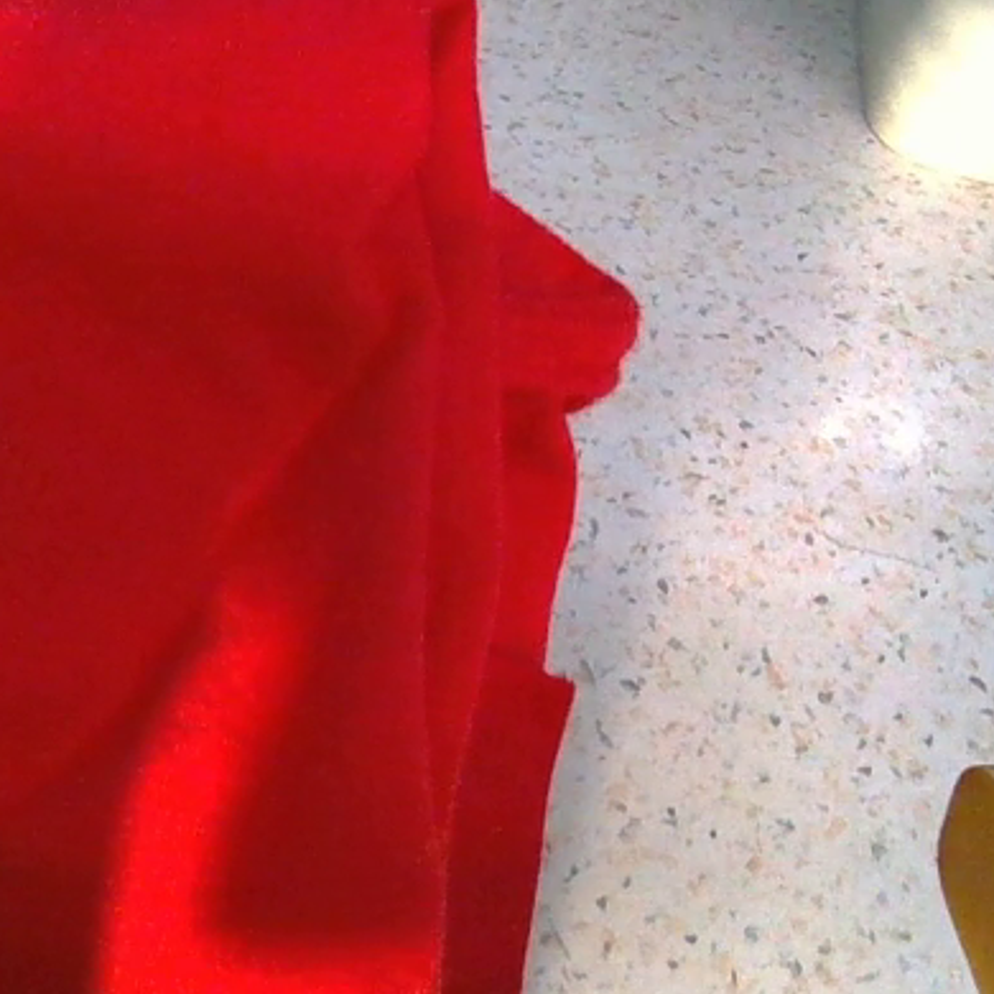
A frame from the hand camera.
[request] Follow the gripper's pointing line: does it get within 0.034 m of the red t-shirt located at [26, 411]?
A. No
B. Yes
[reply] A.
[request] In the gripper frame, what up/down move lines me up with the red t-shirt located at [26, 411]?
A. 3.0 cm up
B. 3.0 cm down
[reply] A.
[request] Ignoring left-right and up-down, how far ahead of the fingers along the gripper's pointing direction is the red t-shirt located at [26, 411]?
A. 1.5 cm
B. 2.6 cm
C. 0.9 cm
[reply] B.
